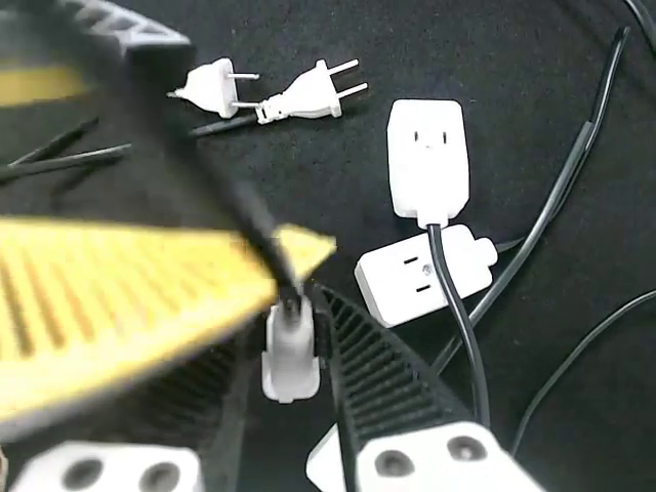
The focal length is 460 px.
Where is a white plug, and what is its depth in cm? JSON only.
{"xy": [286, 359], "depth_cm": 11.9}
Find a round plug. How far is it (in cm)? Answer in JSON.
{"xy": [212, 87], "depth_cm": 21.2}
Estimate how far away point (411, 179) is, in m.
0.192
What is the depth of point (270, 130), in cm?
22.2
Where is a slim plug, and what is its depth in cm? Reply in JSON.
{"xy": [304, 97], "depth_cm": 21.5}
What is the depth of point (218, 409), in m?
0.086
